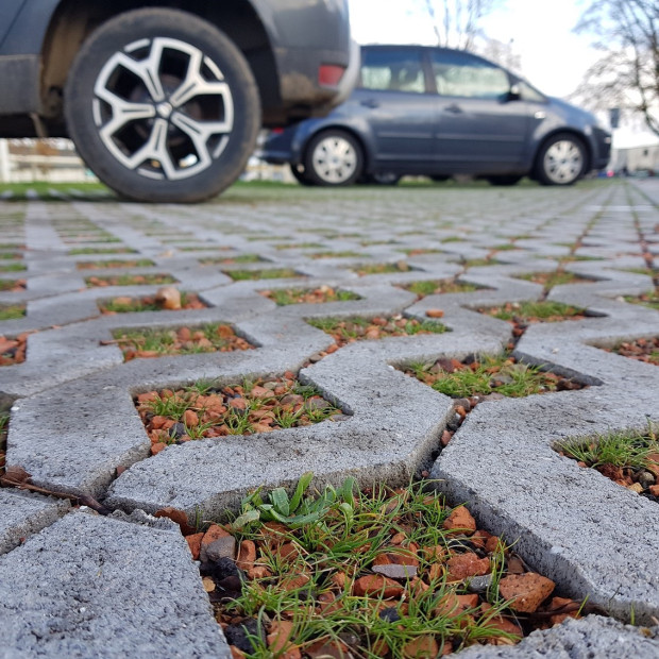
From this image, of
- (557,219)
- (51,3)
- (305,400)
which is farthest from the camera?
(557,219)

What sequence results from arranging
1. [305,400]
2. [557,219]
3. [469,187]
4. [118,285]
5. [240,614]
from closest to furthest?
1. [240,614]
2. [305,400]
3. [118,285]
4. [557,219]
5. [469,187]

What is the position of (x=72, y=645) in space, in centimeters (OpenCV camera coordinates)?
(-25, 30, 64)

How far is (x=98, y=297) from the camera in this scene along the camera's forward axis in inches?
83.6

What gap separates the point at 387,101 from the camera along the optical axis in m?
8.49

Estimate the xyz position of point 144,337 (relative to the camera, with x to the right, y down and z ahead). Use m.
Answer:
(-0.47, 0.02, 1.70)

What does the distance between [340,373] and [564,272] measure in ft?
5.28

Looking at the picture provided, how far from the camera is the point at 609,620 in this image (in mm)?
685

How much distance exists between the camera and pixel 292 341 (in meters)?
1.62

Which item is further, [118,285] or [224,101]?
[224,101]

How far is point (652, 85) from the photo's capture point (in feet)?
79.8

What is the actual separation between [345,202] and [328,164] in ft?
7.97

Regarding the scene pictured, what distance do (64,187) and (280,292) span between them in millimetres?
8186

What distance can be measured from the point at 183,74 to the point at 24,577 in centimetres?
514

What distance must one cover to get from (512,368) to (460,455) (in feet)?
1.69

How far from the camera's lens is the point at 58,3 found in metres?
4.24

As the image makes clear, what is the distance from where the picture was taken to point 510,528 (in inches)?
33.3

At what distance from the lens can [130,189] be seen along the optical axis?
5008mm

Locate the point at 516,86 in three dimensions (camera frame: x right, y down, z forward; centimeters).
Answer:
(245, -319, 872)

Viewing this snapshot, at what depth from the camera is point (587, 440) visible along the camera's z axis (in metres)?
1.08

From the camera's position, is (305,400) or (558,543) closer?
(558,543)

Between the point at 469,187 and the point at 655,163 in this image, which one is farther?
the point at 655,163

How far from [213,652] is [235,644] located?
0.04 metres
